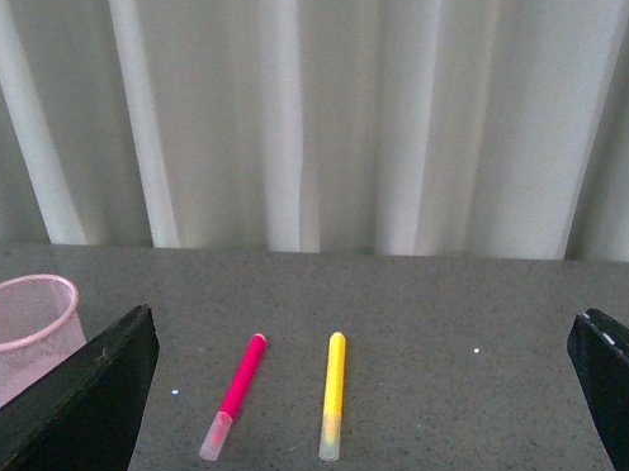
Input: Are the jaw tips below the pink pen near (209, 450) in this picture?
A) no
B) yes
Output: A)
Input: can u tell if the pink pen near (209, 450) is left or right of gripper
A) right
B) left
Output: B)
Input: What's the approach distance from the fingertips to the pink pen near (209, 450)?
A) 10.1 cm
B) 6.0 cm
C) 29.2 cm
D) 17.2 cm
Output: D)
